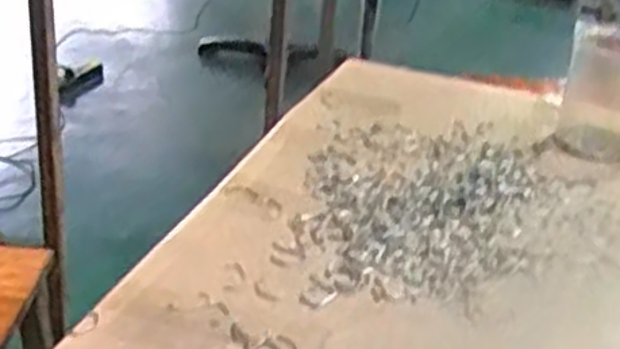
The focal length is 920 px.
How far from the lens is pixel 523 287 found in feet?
2.77

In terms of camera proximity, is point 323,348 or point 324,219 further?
point 324,219

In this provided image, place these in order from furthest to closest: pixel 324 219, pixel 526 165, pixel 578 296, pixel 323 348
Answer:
pixel 526 165 > pixel 324 219 > pixel 578 296 > pixel 323 348

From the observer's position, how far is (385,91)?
126.1cm

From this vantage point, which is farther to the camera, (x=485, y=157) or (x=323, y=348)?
(x=485, y=157)

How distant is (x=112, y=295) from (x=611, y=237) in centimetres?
50.4

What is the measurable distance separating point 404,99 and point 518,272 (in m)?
0.43

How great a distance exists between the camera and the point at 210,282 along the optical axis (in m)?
0.81

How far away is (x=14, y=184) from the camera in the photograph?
261.1 centimetres

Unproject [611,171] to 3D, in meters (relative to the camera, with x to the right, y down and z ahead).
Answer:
(0.353, -0.004, 1.082)

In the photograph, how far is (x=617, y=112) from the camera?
109.2cm

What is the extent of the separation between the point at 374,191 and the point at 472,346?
0.883 feet

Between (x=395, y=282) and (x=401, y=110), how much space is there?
416 mm

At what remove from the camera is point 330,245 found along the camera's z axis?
2.890 ft

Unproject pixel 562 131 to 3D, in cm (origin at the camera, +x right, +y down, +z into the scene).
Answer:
(31.4, -5.3, 114.9)

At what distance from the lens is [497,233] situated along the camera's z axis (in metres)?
0.92

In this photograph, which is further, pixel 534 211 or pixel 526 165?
pixel 526 165

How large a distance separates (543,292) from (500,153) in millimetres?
288

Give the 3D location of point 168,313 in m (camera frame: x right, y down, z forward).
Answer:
(-0.118, 0.115, 0.765)

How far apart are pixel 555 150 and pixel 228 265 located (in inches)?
19.01

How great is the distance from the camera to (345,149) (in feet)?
3.53

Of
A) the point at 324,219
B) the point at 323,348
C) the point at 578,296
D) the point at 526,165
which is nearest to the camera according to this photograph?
the point at 323,348

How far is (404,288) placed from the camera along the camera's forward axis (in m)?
0.82
